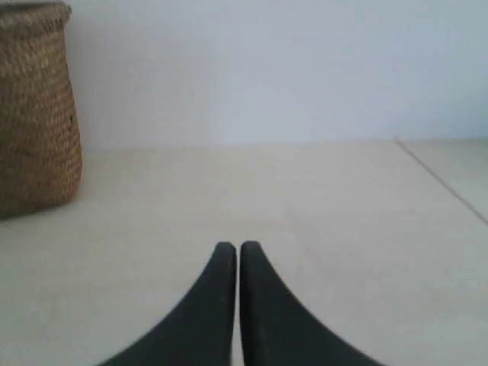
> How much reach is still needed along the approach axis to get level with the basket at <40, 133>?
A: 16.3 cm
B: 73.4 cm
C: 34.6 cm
C
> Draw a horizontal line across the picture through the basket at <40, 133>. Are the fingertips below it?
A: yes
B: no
A
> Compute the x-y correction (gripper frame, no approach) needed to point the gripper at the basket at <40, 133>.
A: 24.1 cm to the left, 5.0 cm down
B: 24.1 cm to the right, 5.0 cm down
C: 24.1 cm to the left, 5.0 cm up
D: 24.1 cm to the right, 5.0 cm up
A
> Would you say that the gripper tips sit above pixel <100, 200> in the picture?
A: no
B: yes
A
